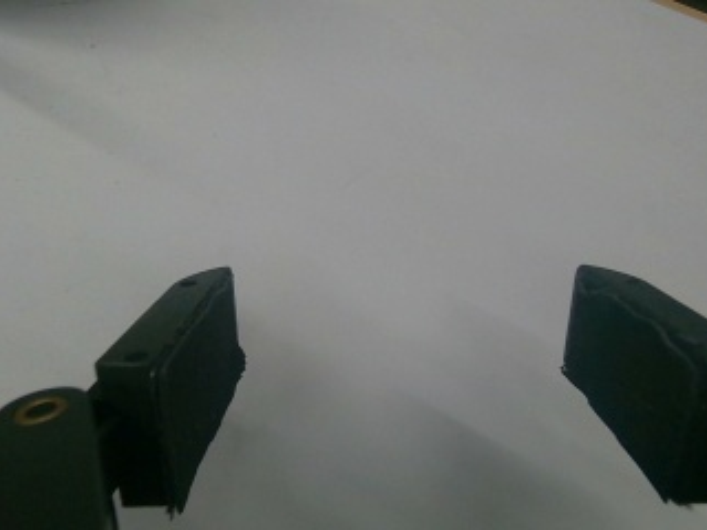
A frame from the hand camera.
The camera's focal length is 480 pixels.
### Estimate depth: the surface at [343, 29].
~9.2 inches

### Compute the depth of the surface at [577, 213] in camera coordinates.
~7.3 inches

### Depth ordering question: the surface at [120, 312] in front of the surface at [694, 407] relative to the camera? Return a boolean.
False

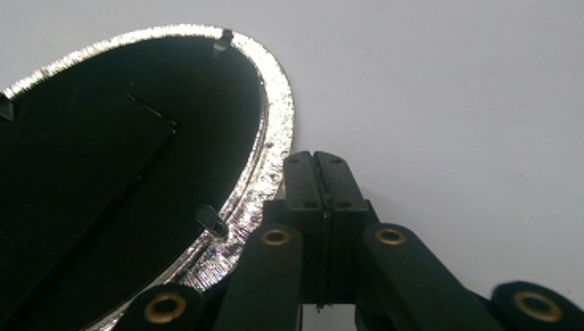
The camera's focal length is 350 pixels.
### Estimate depth: the surface at [171, 201].
~4.0 inches

### Compute the depth of the surface at [452, 172] in camera coordinates.
~5.6 inches

### Depth ordering question: the surface at [118, 180] in front of the surface at [454, 190] relative to the camera? Return a boolean.
True

